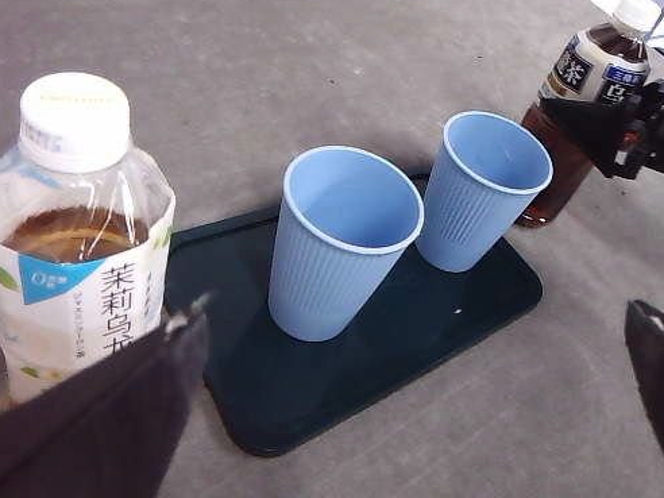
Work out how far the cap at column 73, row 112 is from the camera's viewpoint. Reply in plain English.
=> Close to 7.4 inches.
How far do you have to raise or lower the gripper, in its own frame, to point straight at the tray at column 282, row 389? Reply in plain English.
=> For the arm to point straight at the tray at column 282, row 389, its up/down shift in the end effector's frame is 7.1 inches down.
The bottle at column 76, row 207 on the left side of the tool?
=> Yes
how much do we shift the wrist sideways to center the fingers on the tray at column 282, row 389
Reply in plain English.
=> 3.2 inches left or so.
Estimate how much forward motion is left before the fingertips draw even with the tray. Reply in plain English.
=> 7.8 inches ahead.
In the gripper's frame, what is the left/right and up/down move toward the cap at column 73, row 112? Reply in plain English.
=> To center the cap at column 73, row 112 on the tool axis, the gripper moves 4.2 inches left and 0.9 inches up.
